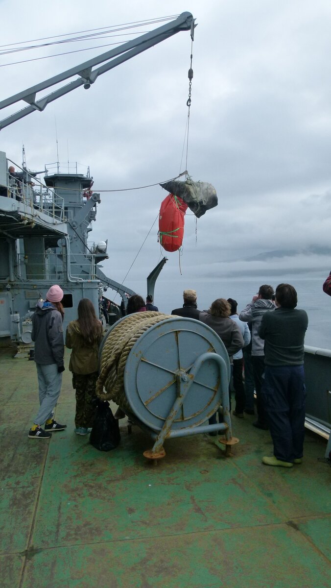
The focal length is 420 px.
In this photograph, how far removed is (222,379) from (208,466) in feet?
2.89

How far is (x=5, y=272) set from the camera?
13.5 metres

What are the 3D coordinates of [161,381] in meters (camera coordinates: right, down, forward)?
(-0.04, 0.88, 4.23)

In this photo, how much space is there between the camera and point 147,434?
512cm

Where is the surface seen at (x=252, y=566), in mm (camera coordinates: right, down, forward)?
(562, 1750, 2709)

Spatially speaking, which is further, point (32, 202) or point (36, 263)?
point (36, 263)

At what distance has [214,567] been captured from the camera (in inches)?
106

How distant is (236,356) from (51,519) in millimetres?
3281

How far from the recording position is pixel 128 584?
2566mm

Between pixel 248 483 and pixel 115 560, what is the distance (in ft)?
5.05

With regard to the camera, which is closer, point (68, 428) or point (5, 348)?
point (68, 428)

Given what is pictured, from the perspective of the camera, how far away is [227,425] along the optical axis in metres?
4.48

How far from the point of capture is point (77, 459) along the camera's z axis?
4492mm

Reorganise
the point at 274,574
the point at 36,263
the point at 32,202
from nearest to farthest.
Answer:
1. the point at 274,574
2. the point at 32,202
3. the point at 36,263

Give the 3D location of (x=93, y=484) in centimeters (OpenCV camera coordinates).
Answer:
(-67, 177, 392)

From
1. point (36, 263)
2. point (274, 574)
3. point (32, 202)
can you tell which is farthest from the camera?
point (36, 263)

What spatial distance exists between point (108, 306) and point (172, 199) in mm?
23333

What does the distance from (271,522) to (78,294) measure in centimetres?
1201

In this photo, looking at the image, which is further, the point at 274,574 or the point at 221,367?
the point at 221,367

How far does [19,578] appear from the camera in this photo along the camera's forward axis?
264 cm

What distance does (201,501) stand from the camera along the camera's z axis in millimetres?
3564

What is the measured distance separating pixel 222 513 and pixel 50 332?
110 inches

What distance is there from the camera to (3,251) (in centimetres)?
1368
